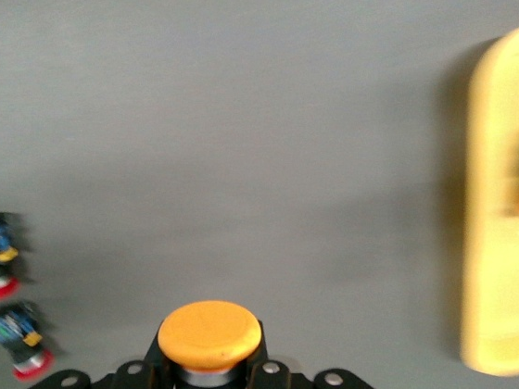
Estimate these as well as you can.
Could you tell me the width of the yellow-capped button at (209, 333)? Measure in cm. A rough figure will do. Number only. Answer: 4
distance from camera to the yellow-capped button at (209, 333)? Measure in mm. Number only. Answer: 129
